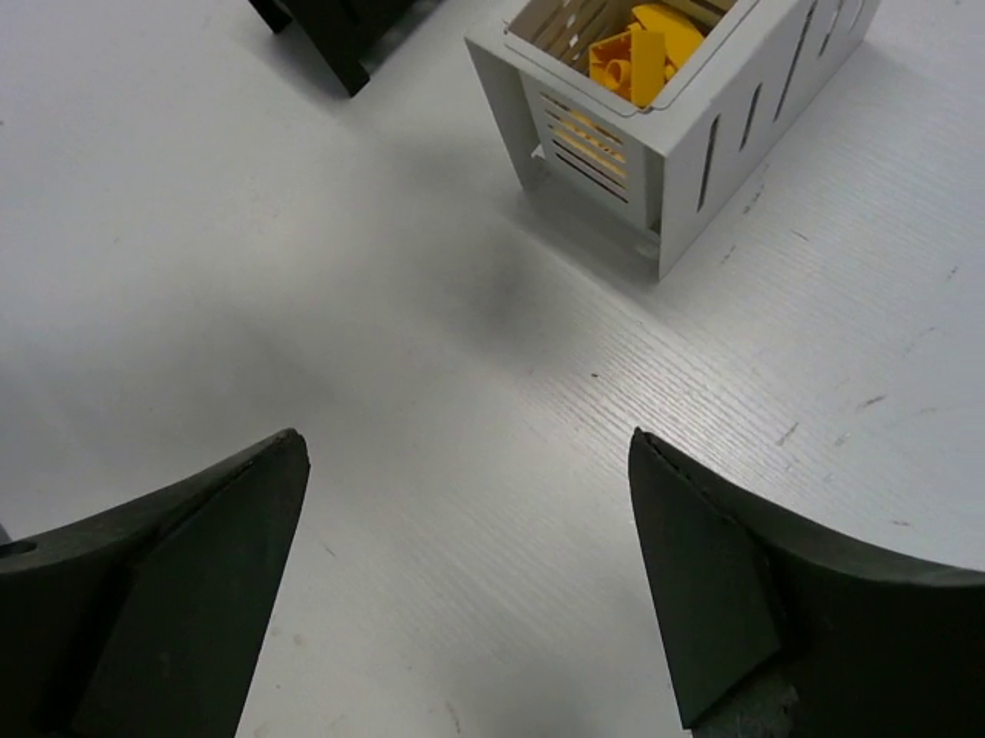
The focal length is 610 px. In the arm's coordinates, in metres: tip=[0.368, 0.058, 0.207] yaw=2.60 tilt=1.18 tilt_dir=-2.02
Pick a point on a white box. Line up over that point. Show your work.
White box: pixel (662, 165)
Spot straight below the gripper: (563, 504)
Error right in the picture ≈ 0.057 m
Error up in the picture ≈ 0.119 m
Picture right, in the arm's axes = (cos(yaw), sin(yaw)) = (cos(2.60), sin(2.60)) = (-0.857, 0.516)
Picture up, in the arm's axes = (-sin(yaw), cos(yaw)) = (-0.516, -0.857)
Move = error right * picture right + error up * picture up = 0.057 * (-0.857, 0.516) + 0.119 * (-0.516, -0.857) = (-0.110, -0.073) m
Goal = tip + move = (0.368, 0.058) + (-0.110, -0.073) = (0.258, -0.015) m
Distance to move = sqrt((-0.110)^2 + (-0.073)^2) = 0.132 m
Lined up before the move (within 0.02 m)? 0.132 >= 0.02, so no
